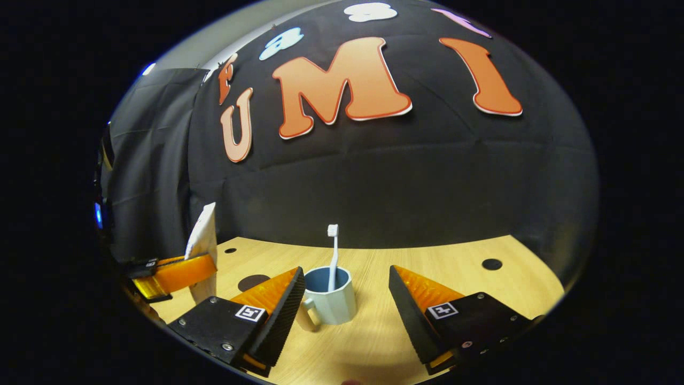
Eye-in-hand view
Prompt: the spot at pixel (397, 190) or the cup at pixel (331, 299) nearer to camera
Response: cup at pixel (331, 299)

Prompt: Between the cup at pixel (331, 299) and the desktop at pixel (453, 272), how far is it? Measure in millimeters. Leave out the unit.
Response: 272

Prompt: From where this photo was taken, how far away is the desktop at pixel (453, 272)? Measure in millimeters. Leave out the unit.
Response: 278

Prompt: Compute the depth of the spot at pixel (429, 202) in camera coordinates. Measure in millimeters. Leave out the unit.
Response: 371

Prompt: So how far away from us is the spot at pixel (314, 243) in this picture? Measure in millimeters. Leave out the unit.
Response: 552

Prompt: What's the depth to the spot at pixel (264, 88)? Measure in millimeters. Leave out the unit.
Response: 432

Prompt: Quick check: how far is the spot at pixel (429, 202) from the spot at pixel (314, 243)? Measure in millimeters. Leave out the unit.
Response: 387

